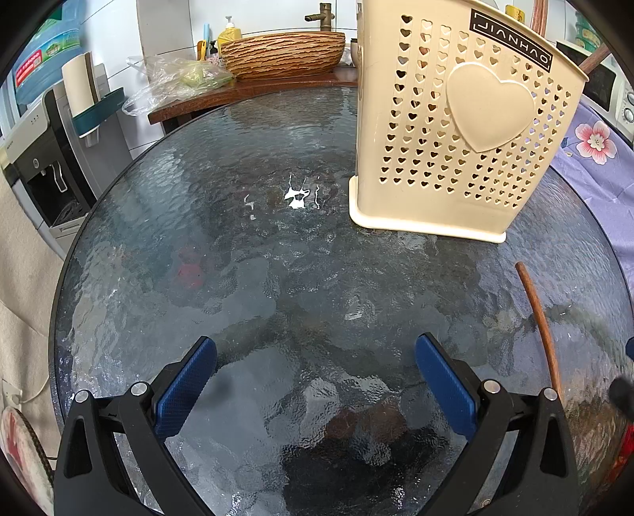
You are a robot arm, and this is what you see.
Determine whether point (299,426) or point (216,239) is closer to the camera.
point (299,426)
What is the distance between the camera and point (275,222)? Spell it out.
seventeen centimetres
I want to know how far point (416,156) is from the camera. Spell it out.
twelve centimetres
